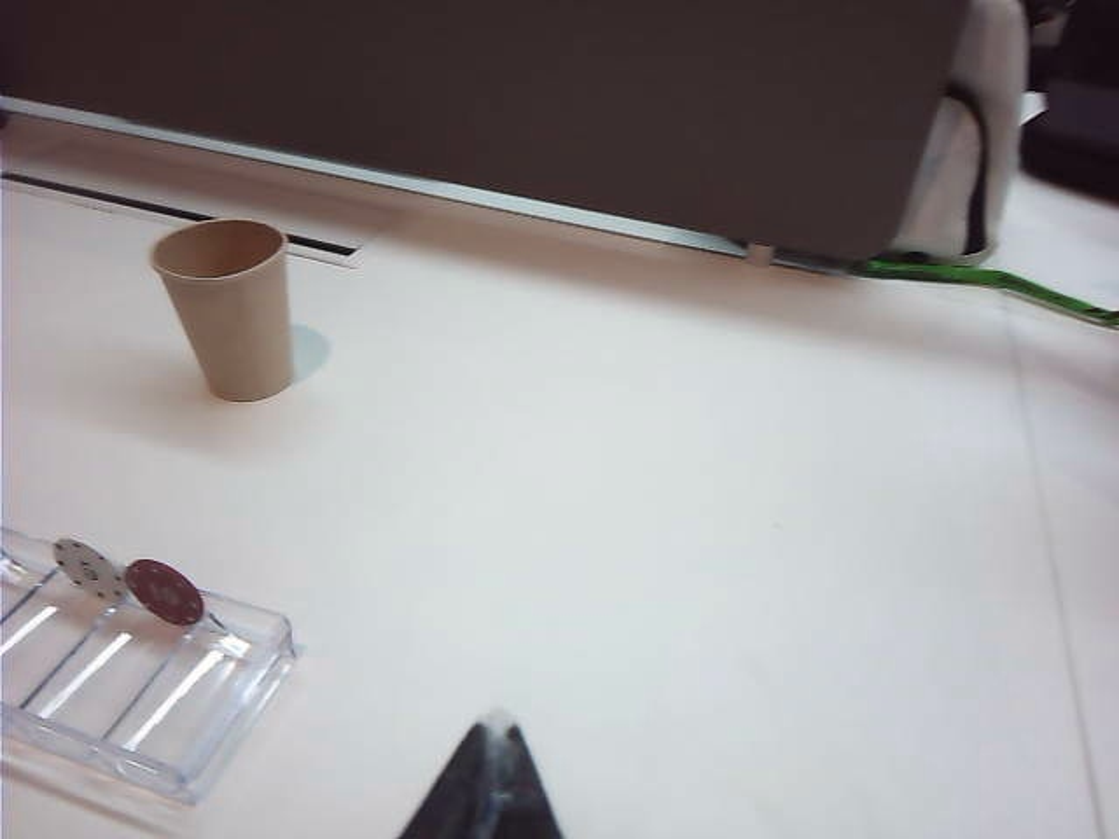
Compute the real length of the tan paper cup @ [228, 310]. around 110 mm
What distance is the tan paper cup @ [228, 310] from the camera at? around 459 mm
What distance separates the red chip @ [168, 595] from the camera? around 371 mm
